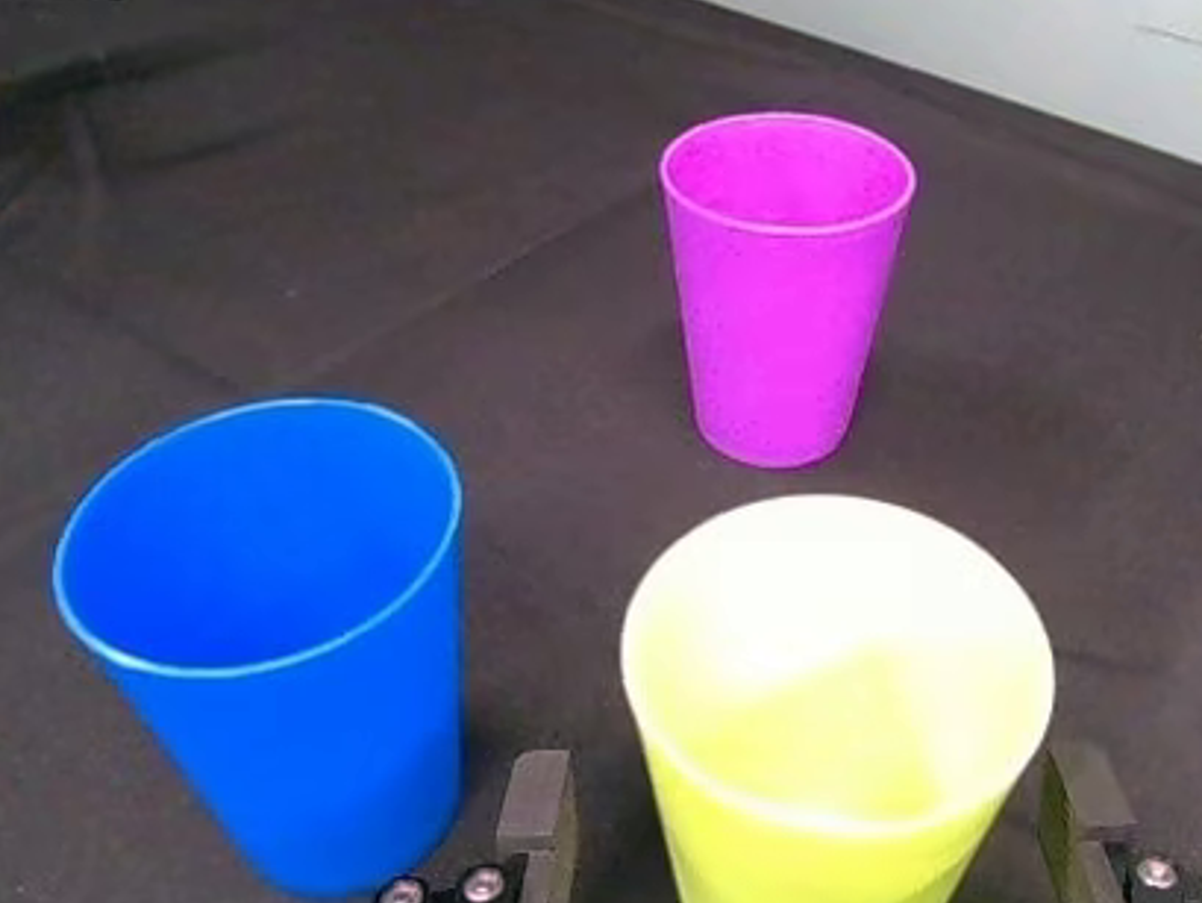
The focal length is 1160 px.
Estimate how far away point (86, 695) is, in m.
0.259
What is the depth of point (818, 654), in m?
0.212
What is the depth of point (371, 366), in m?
0.356
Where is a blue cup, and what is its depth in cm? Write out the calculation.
Location: (268, 633)
Opposite edges: (169, 429), (456, 794)
Apparent size = sqrt((456 - 169)**2 + (794 - 429)**2) = 464 px
Physical size ~ 8.8 cm
Distance from the camera = focal length * physical size / apparent size = 1160 * 8.8 / 464 = 22.0 cm
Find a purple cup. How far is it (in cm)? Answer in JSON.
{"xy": [789, 277], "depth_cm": 27.4}
